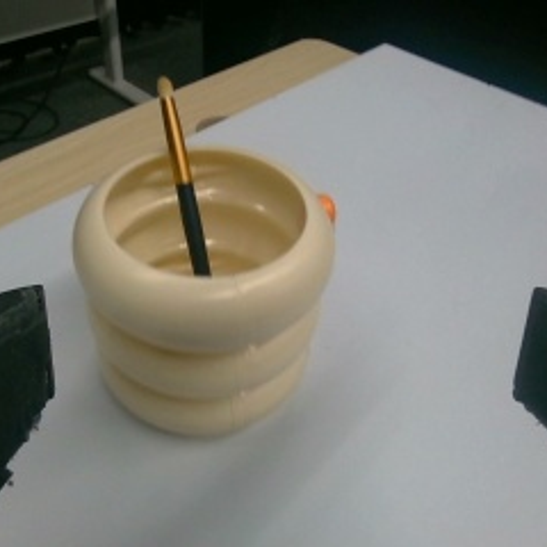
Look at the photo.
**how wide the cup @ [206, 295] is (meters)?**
Around 0.11 meters across.

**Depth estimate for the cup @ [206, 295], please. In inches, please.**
Roughly 7 inches.

